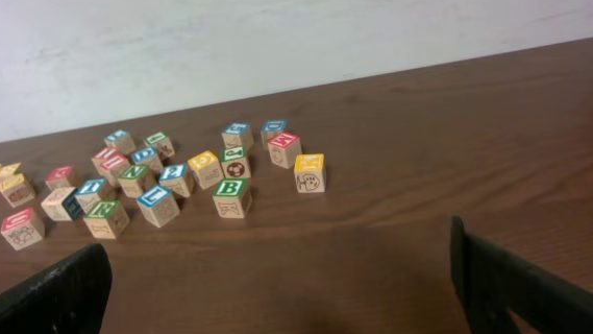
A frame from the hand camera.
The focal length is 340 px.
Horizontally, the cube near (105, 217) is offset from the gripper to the left.
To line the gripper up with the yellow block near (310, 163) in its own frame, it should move 3.8 centimeters to the right and 9.7 centimeters down.
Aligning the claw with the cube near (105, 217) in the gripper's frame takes 17.8 centimeters to the left and 14.5 centimeters down.
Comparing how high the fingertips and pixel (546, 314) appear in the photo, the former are higher.
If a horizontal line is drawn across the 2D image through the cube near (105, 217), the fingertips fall below it.
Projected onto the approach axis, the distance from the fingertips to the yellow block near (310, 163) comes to 25.4 centimeters.
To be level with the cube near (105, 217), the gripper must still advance 21.9 centimeters.
